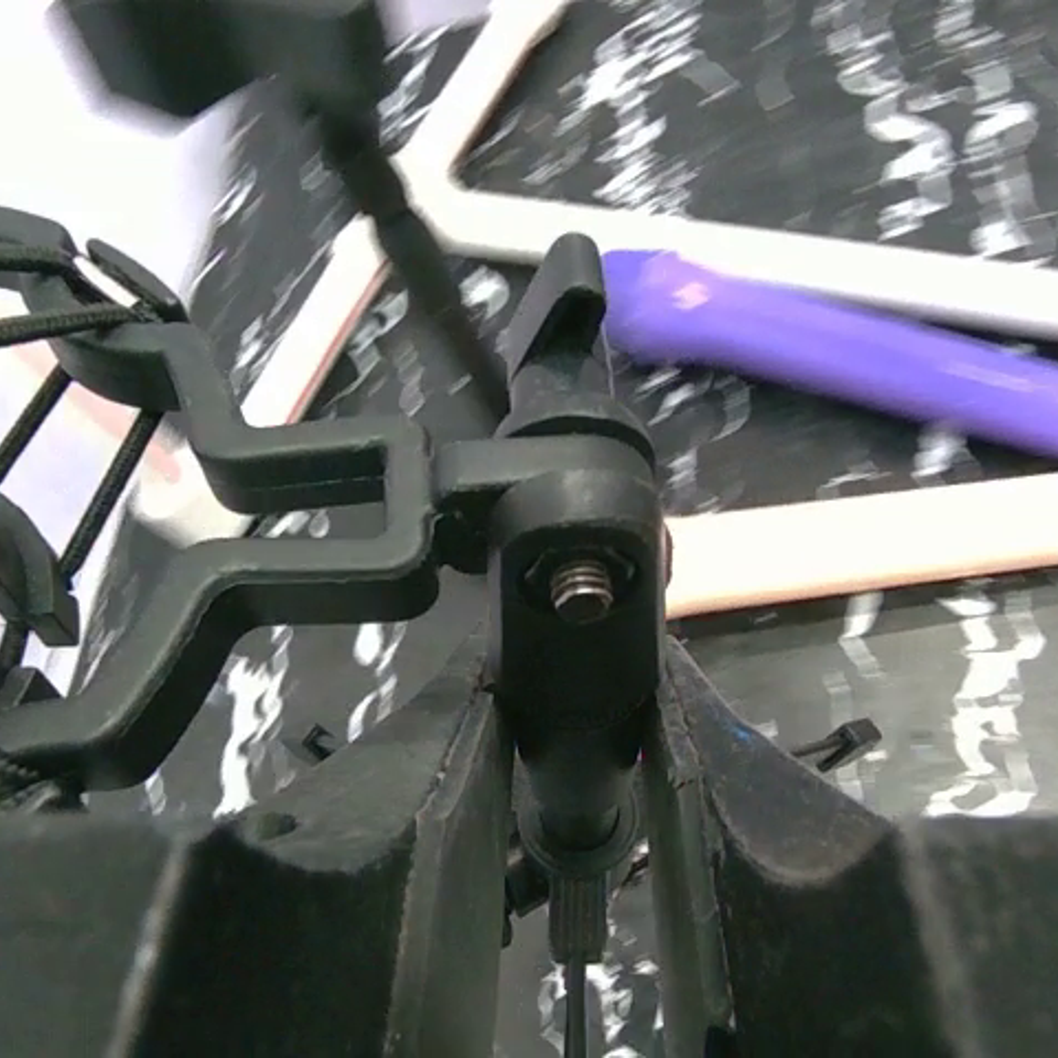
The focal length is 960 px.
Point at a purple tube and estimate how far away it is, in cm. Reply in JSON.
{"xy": [807, 342], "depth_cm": 37.1}
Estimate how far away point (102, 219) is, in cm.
53.8
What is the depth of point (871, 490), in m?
0.37
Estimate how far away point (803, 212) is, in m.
0.45
